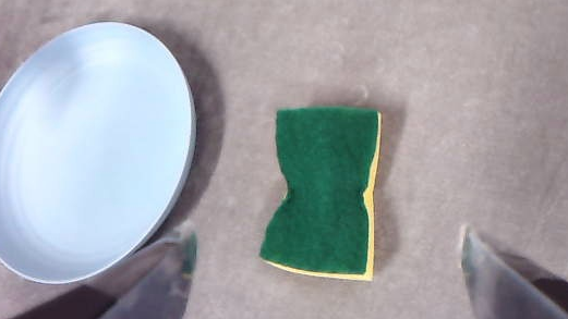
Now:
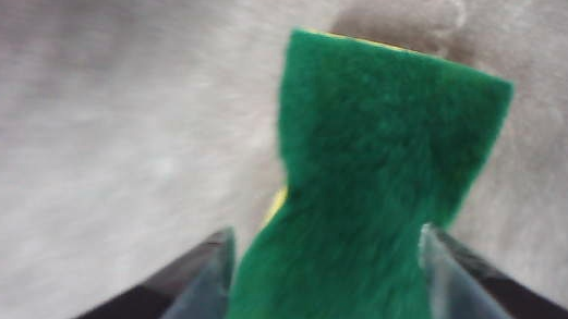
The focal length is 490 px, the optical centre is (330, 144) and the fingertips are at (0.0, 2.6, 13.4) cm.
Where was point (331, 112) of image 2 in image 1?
[298, 141]
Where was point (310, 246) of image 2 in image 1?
[296, 208]
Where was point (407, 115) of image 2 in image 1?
[331, 134]
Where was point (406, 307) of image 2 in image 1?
[346, 222]
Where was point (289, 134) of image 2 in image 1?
[282, 158]
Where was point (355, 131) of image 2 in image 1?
[309, 146]
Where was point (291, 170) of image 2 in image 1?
[286, 176]
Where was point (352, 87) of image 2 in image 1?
[305, 127]
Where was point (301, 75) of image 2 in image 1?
[283, 129]
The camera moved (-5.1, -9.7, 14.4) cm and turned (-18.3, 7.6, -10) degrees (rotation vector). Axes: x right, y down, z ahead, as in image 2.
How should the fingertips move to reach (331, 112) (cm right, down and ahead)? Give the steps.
Match in image 1: (298, 141)
Lens distortion: small
Corrected for the turn = (298, 141) rotated by (18.3, -7.6, 10) degrees = (243, -34)
Shift in y = -34 - 112 = -146 px
Pixels from centre = -34 - 144 = -178 px
Depth = (focal length * move down - pixels from centre * move ahead) / shift = (490 * (-9.7) - (-178) * 14.4) / (-146) = (-4753 - (-2563.2)) / (-146) = -2189.8 / (-146) = 15.0 cm
Right of the camera = (x - centre x) * depth / focal length = (331 - 330) * 15.0 / 490 = 0.0 cm
Down from the camera = (y - centre y) * depth / focal length = (112 - 144) * 15.0 / 490 = -1.0 cm
From the fingertips = (right, down, depth) - fingertips = (0.0, -1.0, 15.0) - (0.0, 2.6, 13.4) = (0.0, -3.6, 1.6) cm
If I closed now, would that point be between the fingertips? no
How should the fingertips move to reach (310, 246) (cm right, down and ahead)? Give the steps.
Match in image 1: (296, 208)
Lens distortion: small
Corrected for the turn = (296, 208) rotated by (18.3, -7.6, 10) degrees = (232, 37)
Shift in y = 37 - 246 = -209 px
Pixels from centre = 37 - 144 = -107 px
Depth = (focal length * move down - pixels from centre * move ahead) / shift = (490 * (-9.7) - (-107) * 14.4) / (-209) = (-4753 - (-1540.8)) / (-209) = -3212.2 / (-209) = 15.4 cm
Right of the camera = (x - centre x) * depth / focal length = (310 - 330) * 15.4 / 490 = -0.6 cm
Down from the camera = (y - centre y) * depth / focal length = (246 - 144) * 15.4 / 490 = 3.2 cm
From the fingertips = (right, down, depth) - fingertips = (-0.6, 3.2, 15.4) - (0.0, 2.6, 13.4) = (-0.6, 0.6, 2.0) cm
If I closed now, would that point be between the fingertips? no
